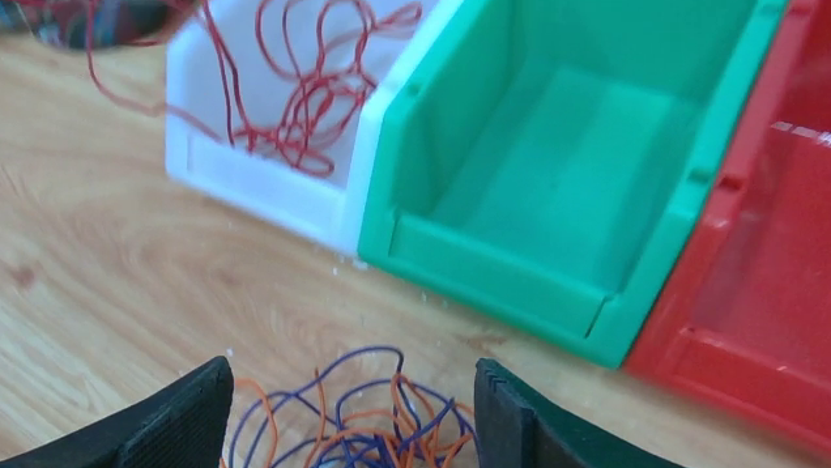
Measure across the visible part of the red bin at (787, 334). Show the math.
Actual span: about 15.0 cm
Opposite edges: (780, 29), (780, 430)
Span in pixels = 430 - 29 = 401 px
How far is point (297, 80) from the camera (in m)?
0.319
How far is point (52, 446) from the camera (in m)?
0.089
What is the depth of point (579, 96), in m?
0.309
